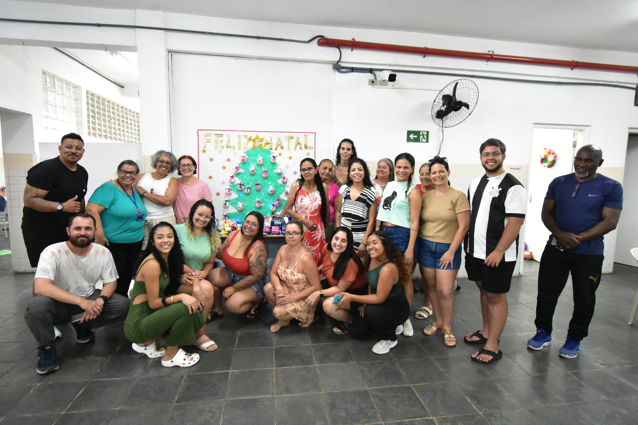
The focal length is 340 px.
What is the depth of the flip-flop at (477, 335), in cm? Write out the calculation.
Opposite edges: (463, 340), (487, 338)
Real size parallel to the image plane ≈ 20.7 cm
Apparent size = √((487 − 463)² + (340 − 338)²) = 24 px
Depth = focal length × real size ÷ apparent size = 340 × 20.7 ÷ 24 = 293.2 cm
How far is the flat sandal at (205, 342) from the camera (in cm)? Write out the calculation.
Opposite edges: (200, 336), (216, 349)
Real size parallel to the image plane ≈ 17.1 cm
Apparent size = √((216 − 200)² + (349 − 336)²) = 21 px
Depth = focal length × real size ÷ apparent size = 340 × 17.1 ÷ 21 = 276.9 cm
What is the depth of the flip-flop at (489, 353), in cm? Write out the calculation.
Opposite edges: (471, 359), (502, 352)
Real size parallel to the image plane ≈ 25.0 cm
Apparent size = √((502 − 471)² + (359 − 352)²) = 32 px
Depth = focal length × real size ÷ apparent size = 340 × 25.0 ÷ 32 = 265.6 cm
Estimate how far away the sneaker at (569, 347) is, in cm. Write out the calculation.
Opposite edges: (569, 337), (560, 356)
Real size parallel to the image plane ≈ 17.3 cm
Apparent size = √((569 − 560)² + (356 − 337)²) = 21 px
Depth = focal length × real size ÷ apparent size = 340 × 17.3 ÷ 21 = 280.1 cm
